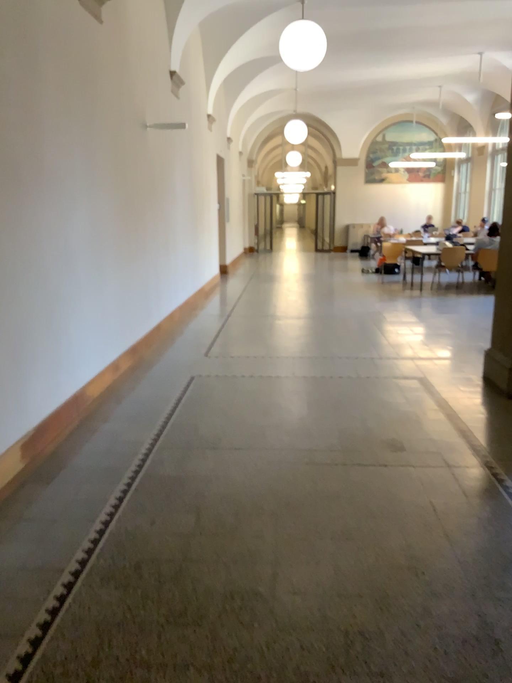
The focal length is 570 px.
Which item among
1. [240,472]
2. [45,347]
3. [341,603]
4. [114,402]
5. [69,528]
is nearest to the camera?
[341,603]

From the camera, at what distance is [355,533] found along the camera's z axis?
2.72 m

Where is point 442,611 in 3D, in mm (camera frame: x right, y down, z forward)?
(716, 1056, 2191)

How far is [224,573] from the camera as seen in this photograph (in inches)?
95.6

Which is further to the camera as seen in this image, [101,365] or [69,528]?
[101,365]

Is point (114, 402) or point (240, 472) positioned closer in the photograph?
point (240, 472)

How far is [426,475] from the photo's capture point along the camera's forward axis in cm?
332

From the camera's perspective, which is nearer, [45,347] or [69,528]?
[69,528]

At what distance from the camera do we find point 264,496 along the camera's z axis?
3.09 meters

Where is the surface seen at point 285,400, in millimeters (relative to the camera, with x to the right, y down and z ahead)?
(245, 534, 4633)

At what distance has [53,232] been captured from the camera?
372 cm

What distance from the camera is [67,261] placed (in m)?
3.95

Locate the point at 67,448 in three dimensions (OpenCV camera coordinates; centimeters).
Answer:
(-122, 74, 372)

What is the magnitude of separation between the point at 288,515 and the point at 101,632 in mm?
1098

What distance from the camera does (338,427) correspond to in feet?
13.4

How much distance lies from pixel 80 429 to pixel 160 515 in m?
1.41

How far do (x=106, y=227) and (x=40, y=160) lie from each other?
4.28ft

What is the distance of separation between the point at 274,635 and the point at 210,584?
0.38m

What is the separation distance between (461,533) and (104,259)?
340 cm

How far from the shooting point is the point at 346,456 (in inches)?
141

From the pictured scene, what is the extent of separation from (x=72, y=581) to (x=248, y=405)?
2311 mm

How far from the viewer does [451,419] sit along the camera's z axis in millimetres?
4191

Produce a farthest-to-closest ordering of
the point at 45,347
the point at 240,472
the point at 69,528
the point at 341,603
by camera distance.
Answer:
the point at 45,347 → the point at 240,472 → the point at 69,528 → the point at 341,603
